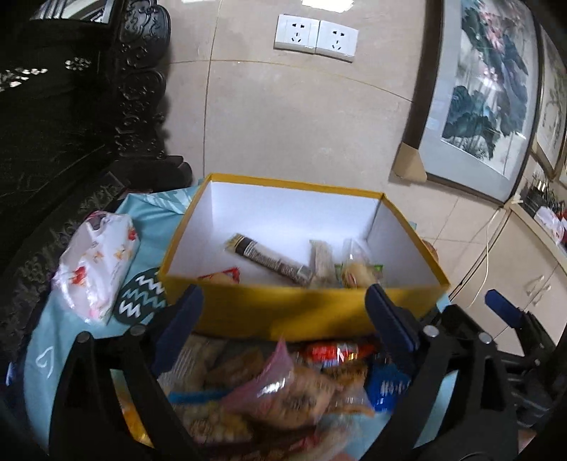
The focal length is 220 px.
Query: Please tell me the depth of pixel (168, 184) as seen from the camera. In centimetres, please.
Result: About 41.3 cm.
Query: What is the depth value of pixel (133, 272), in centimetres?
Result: Maybe 28.8 cm.
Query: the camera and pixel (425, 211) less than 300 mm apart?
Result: Nope
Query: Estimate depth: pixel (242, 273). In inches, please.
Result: Approximately 12.7 in.
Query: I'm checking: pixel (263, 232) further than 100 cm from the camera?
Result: Nope
